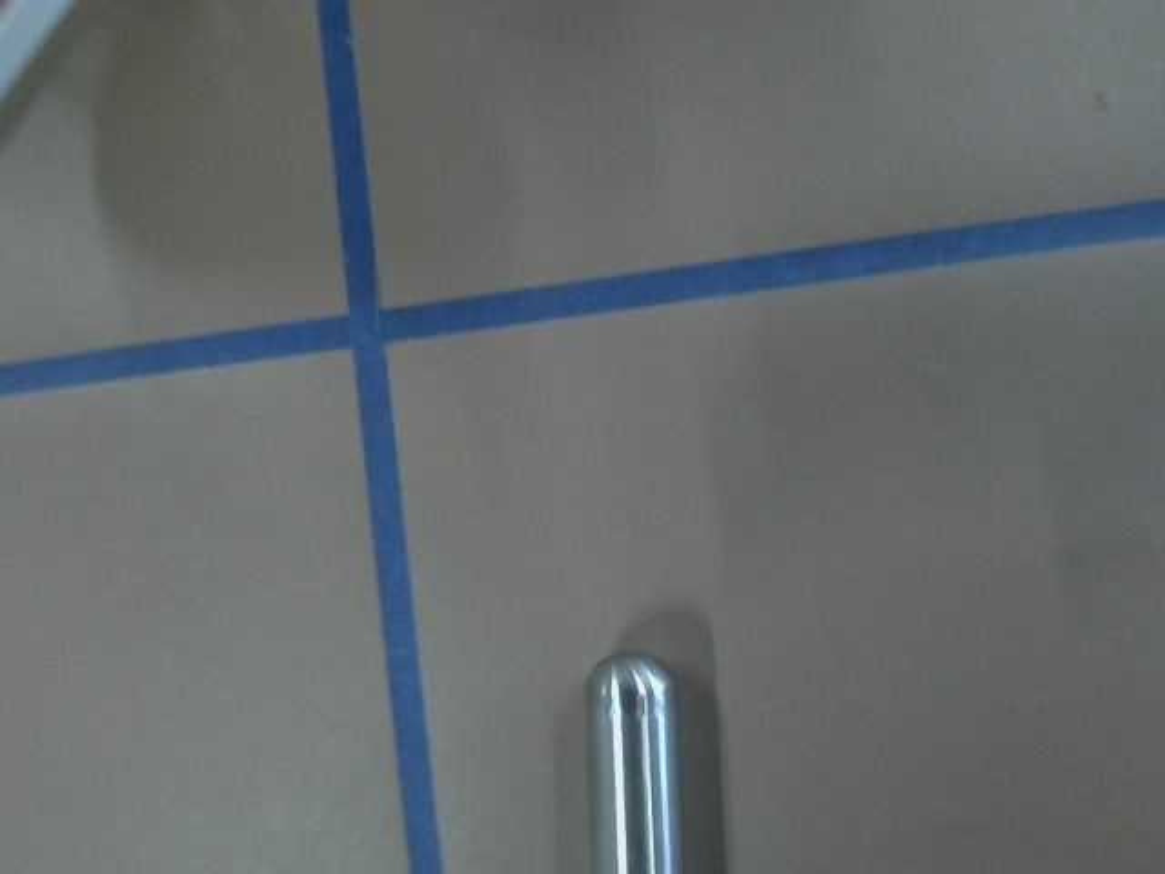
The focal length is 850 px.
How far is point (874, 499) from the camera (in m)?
0.225
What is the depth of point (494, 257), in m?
0.239
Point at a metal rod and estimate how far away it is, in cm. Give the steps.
Position in the image: (628, 692)
Edge pixels: (592, 765), (676, 762)
Span in pixels = sqrt((676 - 592)^2 + (765 - 762)^2) = 84 px
Actual span ≈ 2.2 cm
Distance = focal length * actual span / span in pixels = 850 * 2.2 / 84 = 22.3 cm
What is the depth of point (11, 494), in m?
0.255
